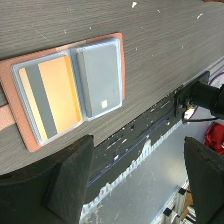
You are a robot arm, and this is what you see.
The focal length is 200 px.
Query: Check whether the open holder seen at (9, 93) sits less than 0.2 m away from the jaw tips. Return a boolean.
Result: true
